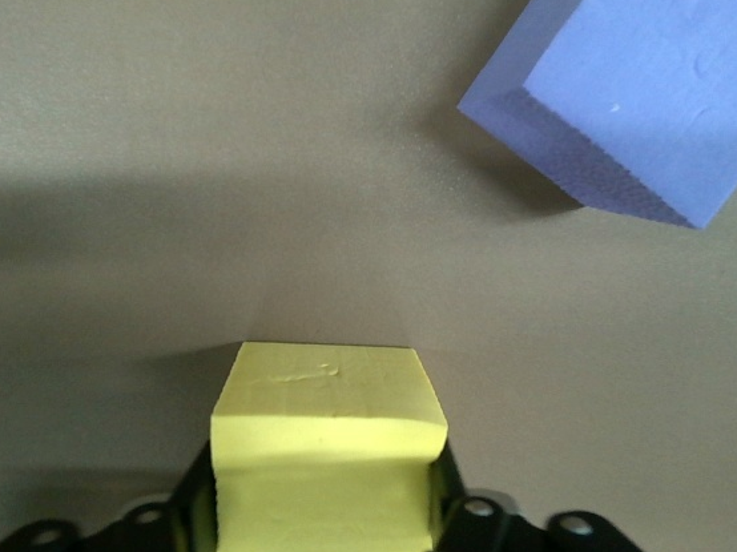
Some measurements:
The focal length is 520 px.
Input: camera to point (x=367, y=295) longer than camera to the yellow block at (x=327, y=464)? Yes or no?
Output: Yes
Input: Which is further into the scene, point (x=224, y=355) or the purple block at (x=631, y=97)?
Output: Point (x=224, y=355)
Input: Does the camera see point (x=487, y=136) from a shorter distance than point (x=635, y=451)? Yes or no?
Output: Yes
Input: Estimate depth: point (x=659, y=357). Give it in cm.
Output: 20.2 centimeters
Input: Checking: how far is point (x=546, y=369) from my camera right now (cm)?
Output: 19.8 centimeters
